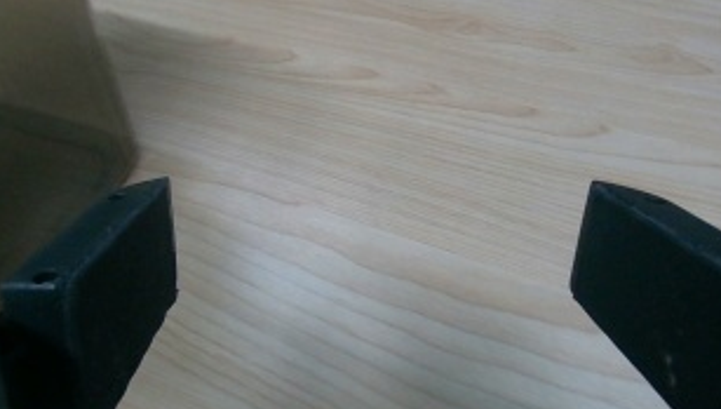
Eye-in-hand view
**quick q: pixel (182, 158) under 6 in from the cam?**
no

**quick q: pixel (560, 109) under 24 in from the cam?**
yes

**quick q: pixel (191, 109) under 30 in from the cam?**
yes

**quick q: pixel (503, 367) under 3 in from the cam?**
no

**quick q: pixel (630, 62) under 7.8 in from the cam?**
no

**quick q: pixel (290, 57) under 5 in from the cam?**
no

